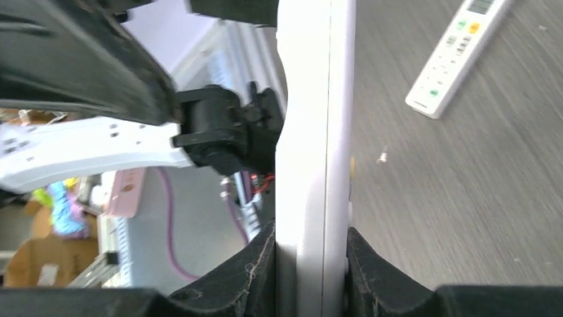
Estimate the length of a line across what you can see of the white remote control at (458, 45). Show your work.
Actual span ≈ 3.9 cm
Edges: (443, 36), (476, 57)
Span in the image = sqrt((476 - 443)^2 + (57 - 36)^2) = 39 px
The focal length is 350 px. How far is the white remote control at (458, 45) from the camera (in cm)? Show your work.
Depth = focal length * actual span / span in the image = 350 * 3.9 / 39 = 35.0 cm
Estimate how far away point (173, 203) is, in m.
0.639
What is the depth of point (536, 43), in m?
0.318
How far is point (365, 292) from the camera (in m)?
0.075
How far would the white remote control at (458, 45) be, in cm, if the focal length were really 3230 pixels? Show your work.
Depth = focal length * actual span / span in the image = 3230 * 3.9 / 39 = 323.0 cm
